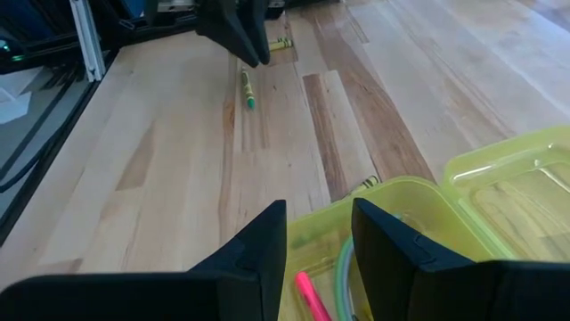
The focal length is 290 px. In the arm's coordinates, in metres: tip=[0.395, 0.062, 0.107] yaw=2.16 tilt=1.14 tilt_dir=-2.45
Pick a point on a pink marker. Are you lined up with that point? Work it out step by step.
Pink marker: pixel (304, 282)
Going straight down, the gripper lands at: (342, 303)
Error right in the image ≈ -0.024 m
Error up in the image ≈ 0.013 m
Image right, in the arm's axes = (cos(yaw), sin(yaw)) = (cos(2.16), sin(2.16)) = (-0.556, 0.831)
Image up, in the arm's axes = (-sin(yaw), cos(yaw)) = (-0.831, -0.556)
Move = error right * image right + error up * image up = -0.024 * (-0.556, 0.831) + 0.013 * (-0.831, -0.556) = (0.003, -0.027) m
Target = tip + move = (0.395, 0.062) + (0.003, -0.027) = (0.398, 0.035) m
Distance to move = sqrt(0.003^2 + (-0.027)^2) = 0.027 m
Lined up (within 0.02 m)? 0.027 >= 0.02, so no
